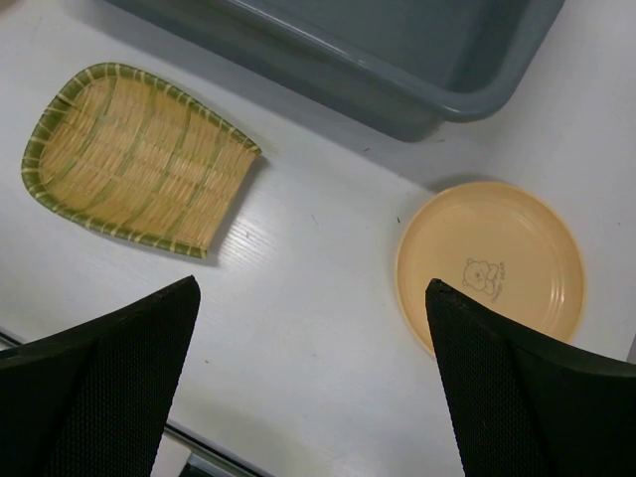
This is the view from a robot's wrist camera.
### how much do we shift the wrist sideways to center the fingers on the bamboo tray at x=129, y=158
Left 20.5 centimetres

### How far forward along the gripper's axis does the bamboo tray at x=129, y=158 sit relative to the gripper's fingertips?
About 24.4 centimetres

